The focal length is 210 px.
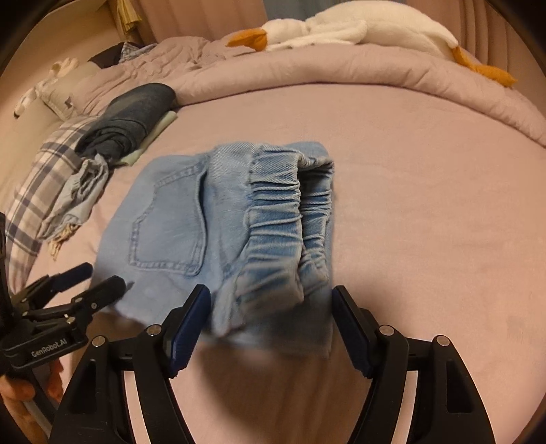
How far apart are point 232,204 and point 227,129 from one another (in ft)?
0.76

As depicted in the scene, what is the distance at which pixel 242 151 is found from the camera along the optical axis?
0.12 meters

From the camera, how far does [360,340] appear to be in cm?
7.1

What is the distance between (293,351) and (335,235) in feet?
0.29

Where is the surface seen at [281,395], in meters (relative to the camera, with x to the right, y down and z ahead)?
(0.004, 0.097, 0.098)

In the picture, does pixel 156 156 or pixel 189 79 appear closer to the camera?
pixel 156 156

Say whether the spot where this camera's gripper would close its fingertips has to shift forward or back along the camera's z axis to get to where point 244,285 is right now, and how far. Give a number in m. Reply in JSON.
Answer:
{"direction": "back", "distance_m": 0.024}

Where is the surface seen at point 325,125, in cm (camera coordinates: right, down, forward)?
(6.8, -14.2, 24.7)

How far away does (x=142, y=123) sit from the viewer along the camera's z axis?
346 mm

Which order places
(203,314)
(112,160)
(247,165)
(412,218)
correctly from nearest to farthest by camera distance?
(203,314) < (247,165) < (412,218) < (112,160)

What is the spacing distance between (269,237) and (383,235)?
0.301 feet

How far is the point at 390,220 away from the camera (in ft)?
0.49

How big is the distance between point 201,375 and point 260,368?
0.04 m

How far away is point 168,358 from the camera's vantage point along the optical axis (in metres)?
0.06

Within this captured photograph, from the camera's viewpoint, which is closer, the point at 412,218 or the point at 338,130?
the point at 412,218

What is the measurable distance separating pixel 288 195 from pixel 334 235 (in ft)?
0.20

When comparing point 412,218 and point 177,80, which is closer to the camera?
point 412,218

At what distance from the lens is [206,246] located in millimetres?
145

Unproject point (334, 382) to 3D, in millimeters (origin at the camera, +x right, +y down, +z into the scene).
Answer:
(36, 87, 96)

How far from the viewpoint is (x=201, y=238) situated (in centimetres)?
14.8

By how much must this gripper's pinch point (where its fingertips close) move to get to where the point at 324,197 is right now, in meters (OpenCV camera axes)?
(0.035, -0.061, 0.016)

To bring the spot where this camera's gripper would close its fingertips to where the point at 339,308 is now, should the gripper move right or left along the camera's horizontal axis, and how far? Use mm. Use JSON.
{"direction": "right", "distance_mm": 33}

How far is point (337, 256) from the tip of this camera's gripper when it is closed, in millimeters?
51

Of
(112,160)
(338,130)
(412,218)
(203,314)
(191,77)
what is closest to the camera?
(203,314)

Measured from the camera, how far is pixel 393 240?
0.14 meters

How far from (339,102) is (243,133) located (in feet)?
0.54

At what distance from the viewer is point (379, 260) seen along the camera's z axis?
0.443 ft
